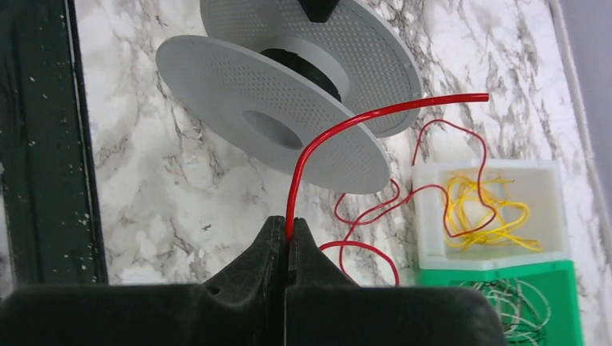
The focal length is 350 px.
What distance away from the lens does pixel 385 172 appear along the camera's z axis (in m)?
0.241

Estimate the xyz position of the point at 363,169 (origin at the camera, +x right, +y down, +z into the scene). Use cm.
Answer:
(4.1, -0.2, 24.8)

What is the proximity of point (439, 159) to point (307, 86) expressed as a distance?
32.4cm

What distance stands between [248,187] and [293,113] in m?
0.169

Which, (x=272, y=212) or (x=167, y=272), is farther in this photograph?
(x=272, y=212)

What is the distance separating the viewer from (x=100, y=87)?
1.084 feet

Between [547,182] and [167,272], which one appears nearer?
[167,272]

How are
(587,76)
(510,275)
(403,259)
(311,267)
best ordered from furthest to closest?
1. (587,76)
2. (403,259)
3. (510,275)
4. (311,267)

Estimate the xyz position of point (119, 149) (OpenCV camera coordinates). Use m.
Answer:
(-0.179, -0.022, 0.328)

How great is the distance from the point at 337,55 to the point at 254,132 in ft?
0.286

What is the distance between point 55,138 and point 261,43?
0.212 m

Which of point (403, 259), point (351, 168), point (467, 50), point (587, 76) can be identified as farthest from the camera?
point (587, 76)

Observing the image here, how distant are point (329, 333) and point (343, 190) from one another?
26.2 cm

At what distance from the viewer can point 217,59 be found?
8.04 inches

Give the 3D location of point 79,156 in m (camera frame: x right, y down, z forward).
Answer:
(-0.210, -0.015, 0.315)

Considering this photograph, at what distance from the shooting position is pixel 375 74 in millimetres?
249

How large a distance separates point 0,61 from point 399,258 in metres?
0.451

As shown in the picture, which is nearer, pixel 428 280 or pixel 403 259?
pixel 428 280

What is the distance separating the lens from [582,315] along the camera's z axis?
20.19 inches

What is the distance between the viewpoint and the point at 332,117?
20.0 cm

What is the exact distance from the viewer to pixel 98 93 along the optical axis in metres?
0.329

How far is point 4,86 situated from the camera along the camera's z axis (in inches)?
11.89

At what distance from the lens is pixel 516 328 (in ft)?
1.359
